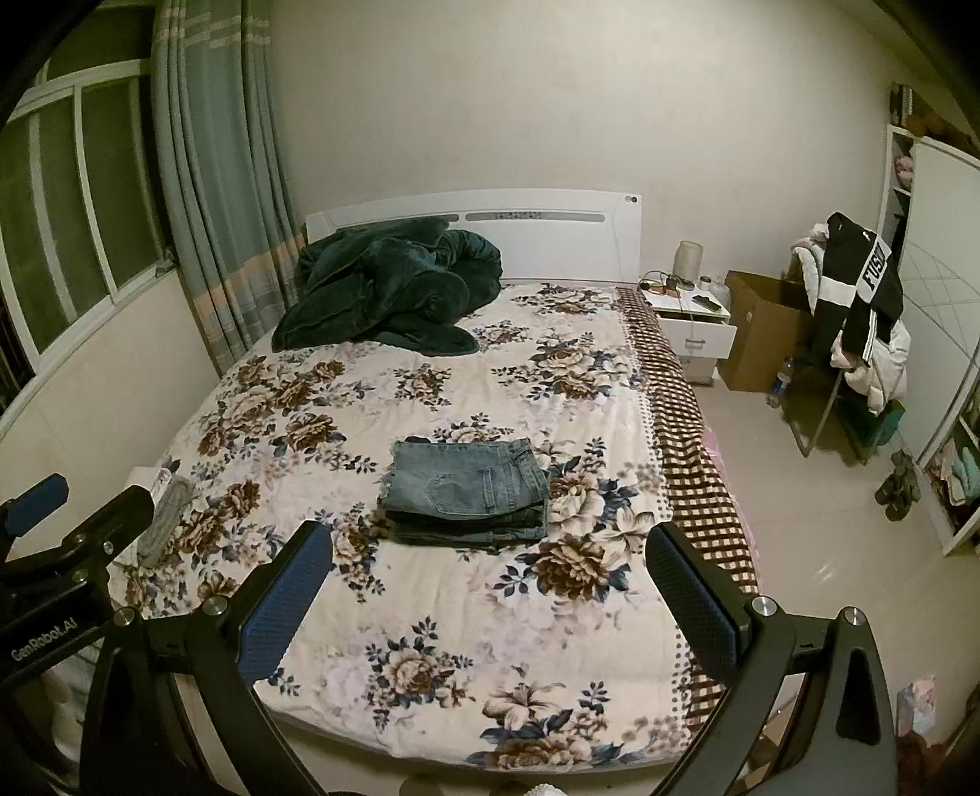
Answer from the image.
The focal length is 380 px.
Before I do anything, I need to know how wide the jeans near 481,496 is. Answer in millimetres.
306 millimetres
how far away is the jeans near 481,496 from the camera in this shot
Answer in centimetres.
71.7 centimetres
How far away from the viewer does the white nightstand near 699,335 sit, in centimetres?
160.0 centimetres
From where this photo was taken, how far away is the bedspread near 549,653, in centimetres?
58.0 centimetres
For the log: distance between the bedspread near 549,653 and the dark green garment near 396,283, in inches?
47.8 inches
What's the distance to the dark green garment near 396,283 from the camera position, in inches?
49.9 inches
